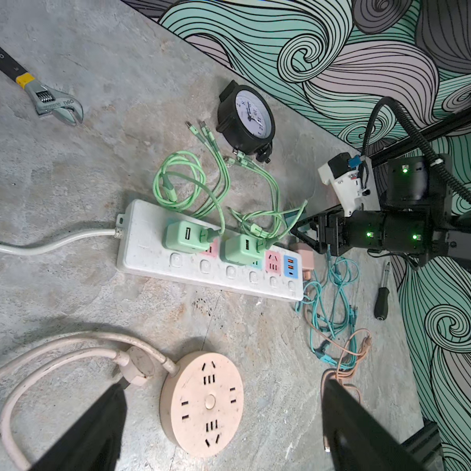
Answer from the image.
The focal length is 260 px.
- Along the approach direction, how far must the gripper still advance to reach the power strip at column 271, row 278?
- 28.0 centimeters
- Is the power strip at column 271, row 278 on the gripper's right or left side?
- right
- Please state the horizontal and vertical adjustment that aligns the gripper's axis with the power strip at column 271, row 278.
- 7.6 centimeters to the right, 14.3 centimeters down
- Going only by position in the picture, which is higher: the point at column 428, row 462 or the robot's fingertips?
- the robot's fingertips
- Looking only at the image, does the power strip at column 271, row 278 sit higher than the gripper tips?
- yes
